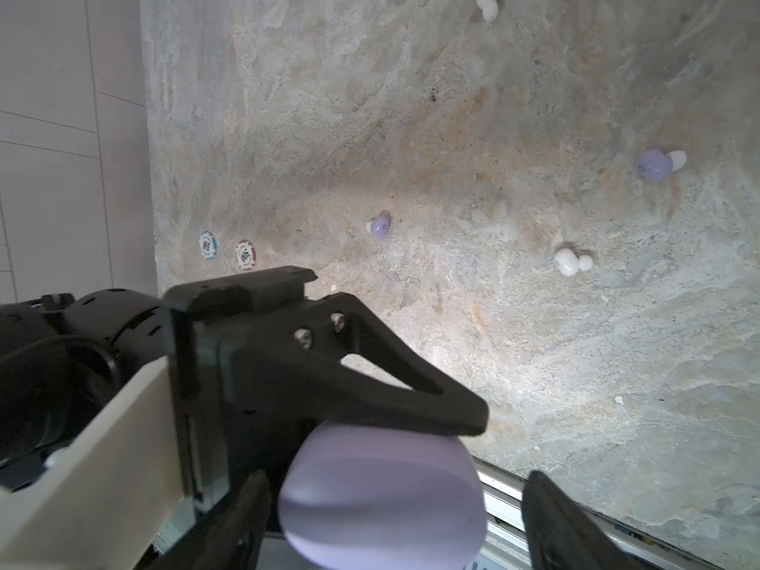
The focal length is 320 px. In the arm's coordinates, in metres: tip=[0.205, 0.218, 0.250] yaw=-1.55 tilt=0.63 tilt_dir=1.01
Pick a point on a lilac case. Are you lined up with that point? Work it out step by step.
Lilac case: at (377, 492)
Where the gripper would land if lowered straight down: (384, 491)
Gap right in the picture ~ 0.002 m
Gap up in the picture ~ 0.006 m
Picture right, in the arm's axes = (cos(yaw), sin(yaw)) = (cos(-1.55), sin(-1.55)) = (0.021, -1.000)
Picture up, in the arm's axes = (-sin(yaw), cos(yaw)) = (1.000, 0.021)
Move = gap right * picture right + gap up * picture up = 0.002 * (0.021, -1.000) + 0.006 * (1.000, 0.021) = (0.006, -0.002) m
Target = tip + move = (0.205, 0.218) + (0.006, -0.002) = (0.211, 0.216) m
Length of the move = sqrt(0.006**2 + (-0.002)**2) = 0.006 m
Lined up (within 0.02 m)? 0.006 < 0.02, so yes
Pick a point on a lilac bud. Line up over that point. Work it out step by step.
Lilac bud: at (655, 165)
Where the gripper would land if lowered straight down: (384, 491)
Gap right in the picture ~ 0.086 m
Gap up in the picture ~ 0.123 m
Picture right, in the arm's axes = (cos(yaw), sin(yaw)) = (cos(-1.55), sin(-1.55)) = (0.021, -1.000)
Picture up, in the arm's axes = (-sin(yaw), cos(yaw)) = (1.000, 0.021)
Move = gap right * picture right + gap up * picture up = 0.086 * (0.021, -1.000) + 0.123 * (1.000, 0.021) = (0.125, -0.083) m
Target = tip + move = (0.205, 0.218) + (0.125, -0.083) = (0.330, 0.135) m
Length of the move = sqrt(0.125**2 + (-0.083)**2) = 0.150 m
Lined up already (within 0.02 m)? 0.150 >= 0.02, so no
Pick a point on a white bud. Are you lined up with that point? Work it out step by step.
White bud: at (572, 260)
Where the gripper would land if lowered straight down: (384, 491)
Gap right in the picture ~ 0.040 m
Gap up in the picture ~ 0.062 m
Picture right, in the arm's axes = (cos(yaw), sin(yaw)) = (cos(-1.55), sin(-1.55)) = (0.021, -1.000)
Picture up, in the arm's axes = (-sin(yaw), cos(yaw)) = (1.000, 0.021)
Move = gap right * picture right + gap up * picture up = 0.040 * (0.021, -1.000) + 0.062 * (1.000, 0.021) = (0.063, -0.039) m
Target = tip + move = (0.205, 0.218) + (0.063, -0.039) = (0.268, 0.179) m
Length of the move = sqrt(0.063**2 + (-0.039)**2) = 0.074 m
Lined up (within 0.02 m)? 0.074 >= 0.02, so no
